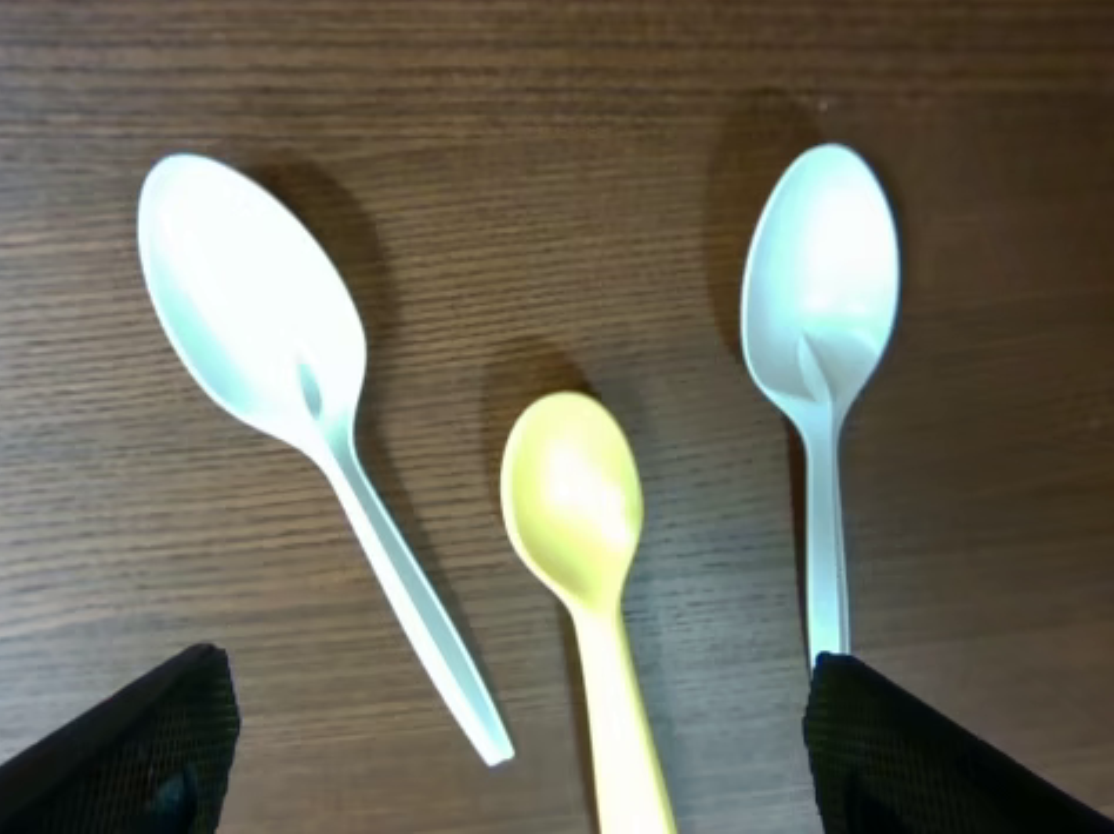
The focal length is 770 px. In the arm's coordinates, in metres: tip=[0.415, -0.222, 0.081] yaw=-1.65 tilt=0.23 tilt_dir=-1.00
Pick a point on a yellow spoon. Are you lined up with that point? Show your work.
Yellow spoon: at (569, 485)
Spot straight below the gripper: (450, 447)
Offset right in the image ~ 0.027 m
Offset up in the image ~ -0.007 m
Image right, in the arm's axes = (cos(yaw), sin(yaw)) = (cos(-1.65), sin(-1.65)) = (-0.079, -0.997)
Image up, in the arm's axes = (-sin(yaw), cos(yaw)) = (0.997, -0.079)
Move = offset right * image right + offset up * image up = 0.027 * (-0.079, -0.997) + (-0.007) * (0.997, -0.079) = (-0.009, -0.026) m
New position = tip + move = (0.415, -0.222) + (-0.009, -0.026) = (0.406, -0.248) m
Length of the move = sqrt((-0.009)**2 + (-0.026)**2) = 0.028 m
Lined up (within 0.02 m)? 0.028 >= 0.02, so no
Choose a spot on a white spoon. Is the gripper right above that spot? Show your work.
White spoon: at (257, 315)
Spot straight below the gripper: (450, 447)
Offset right in the image ~ -0.040 m
Offset up in the image ~ 0.034 m
Image right, in the arm's axes = (cos(yaw), sin(yaw)) = (cos(-1.65), sin(-1.65)) = (-0.079, -0.997)
Image up, in the arm's axes = (-sin(yaw), cos(yaw)) = (0.997, -0.079)
Move = offset right * image right + offset up * image up = -0.040 * (-0.079, -0.997) + 0.034 * (0.997, -0.079) = (0.037, 0.037) m
New position = tip + move = (0.415, -0.222) + (0.037, 0.037) = (0.452, -0.185) m
Length of the move = sqrt(0.037**2 + 0.037**2) = 0.052 m
Lined up (within 0.02 m)? 0.052 >= 0.02, so no
